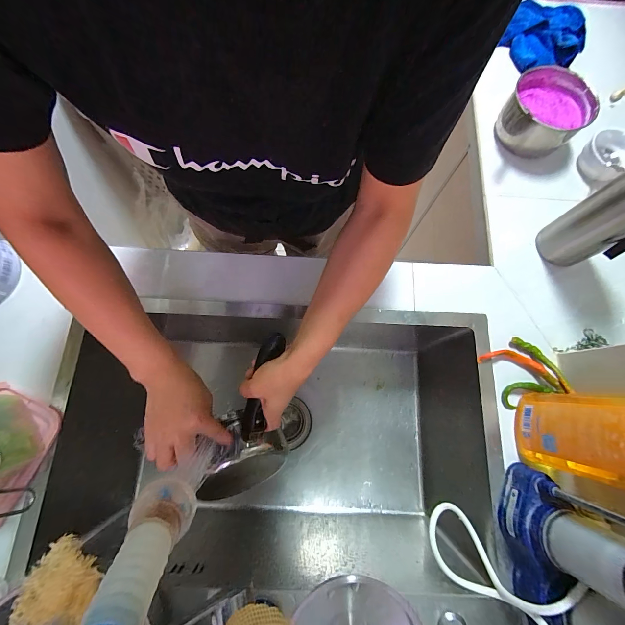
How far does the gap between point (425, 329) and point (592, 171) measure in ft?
1.33

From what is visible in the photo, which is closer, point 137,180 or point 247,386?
point 247,386

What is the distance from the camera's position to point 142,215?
0.98 m

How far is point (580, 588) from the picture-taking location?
30.4 centimetres

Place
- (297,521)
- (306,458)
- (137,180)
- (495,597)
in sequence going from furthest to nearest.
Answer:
(137,180) > (306,458) > (297,521) > (495,597)

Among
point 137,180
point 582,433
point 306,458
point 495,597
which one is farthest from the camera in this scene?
point 137,180

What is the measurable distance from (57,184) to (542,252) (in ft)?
2.18

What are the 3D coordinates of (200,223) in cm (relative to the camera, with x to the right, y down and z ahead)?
(-20.4, -16.2, 52.7)

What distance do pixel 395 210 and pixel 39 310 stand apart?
0.55 metres

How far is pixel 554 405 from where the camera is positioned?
377mm

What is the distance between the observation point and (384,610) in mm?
346

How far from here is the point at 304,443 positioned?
0.61 metres

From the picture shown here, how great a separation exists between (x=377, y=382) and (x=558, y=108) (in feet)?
1.99

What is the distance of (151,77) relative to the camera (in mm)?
280

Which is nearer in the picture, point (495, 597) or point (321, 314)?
point (321, 314)

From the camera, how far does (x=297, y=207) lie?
436 millimetres

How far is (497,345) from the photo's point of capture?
45.2 cm

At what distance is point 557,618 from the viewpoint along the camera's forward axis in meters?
0.32

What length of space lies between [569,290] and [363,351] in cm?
37.9

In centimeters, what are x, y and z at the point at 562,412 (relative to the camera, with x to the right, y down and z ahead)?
(31.0, 12.4, 36.1)

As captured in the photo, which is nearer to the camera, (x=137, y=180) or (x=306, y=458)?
(x=306, y=458)

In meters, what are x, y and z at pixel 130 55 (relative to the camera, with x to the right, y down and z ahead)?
(-0.165, -0.233, 0.263)

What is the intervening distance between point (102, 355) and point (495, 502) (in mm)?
619
